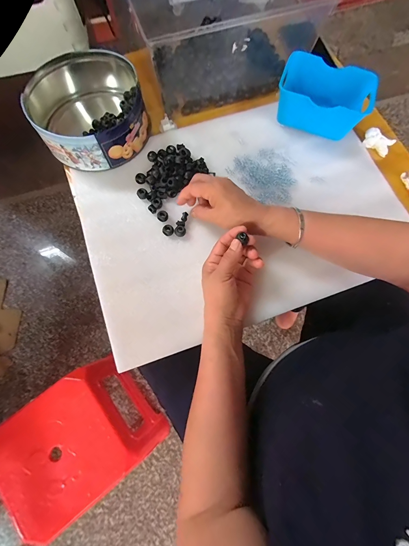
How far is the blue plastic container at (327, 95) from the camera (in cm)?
44.8
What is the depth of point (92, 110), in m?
0.40
